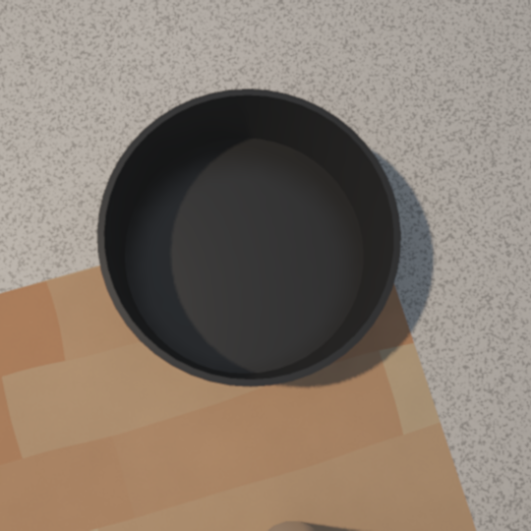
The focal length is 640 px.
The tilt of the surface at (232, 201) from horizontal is 0 degrees.
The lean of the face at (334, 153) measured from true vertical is 2 degrees.
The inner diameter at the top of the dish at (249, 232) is 4.1 inches.
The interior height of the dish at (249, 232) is 1.6 inches.
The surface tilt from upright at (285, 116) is 1 degree.
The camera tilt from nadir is 10 degrees.
